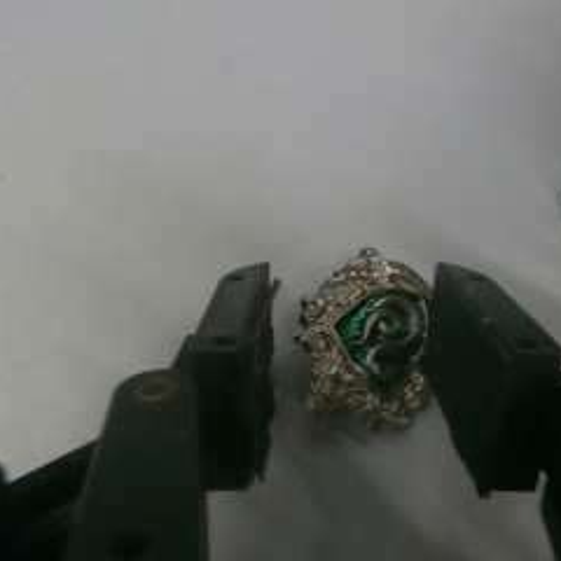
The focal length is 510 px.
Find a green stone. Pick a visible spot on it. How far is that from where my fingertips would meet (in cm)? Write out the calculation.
Where the fingertips would meet: at (340, 309), depth ≈ 11.2 cm
Green stone: at (382, 328), depth ≈ 9.5 cm
Ahead = object depth - fingertip depth = 9.5 - 11.2 = -1.7 cm
Right of the fingertips ≈ 0.6 cm
Down from the fingertips ≈ 0.3 cm
Straight-line distance = √(ahead² + right² + down²) = √((-1.7)² + 0.6² + 0.3²) = 1.8 cm
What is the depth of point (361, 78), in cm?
16.3
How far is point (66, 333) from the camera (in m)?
0.115
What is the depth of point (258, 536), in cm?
9.6
